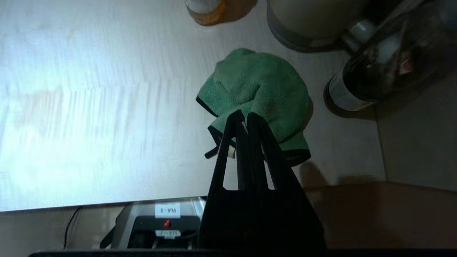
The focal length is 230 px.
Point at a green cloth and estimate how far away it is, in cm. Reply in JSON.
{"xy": [254, 84], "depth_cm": 30.3}
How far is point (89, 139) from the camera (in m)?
0.400
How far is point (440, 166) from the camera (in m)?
0.238
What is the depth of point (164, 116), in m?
0.393
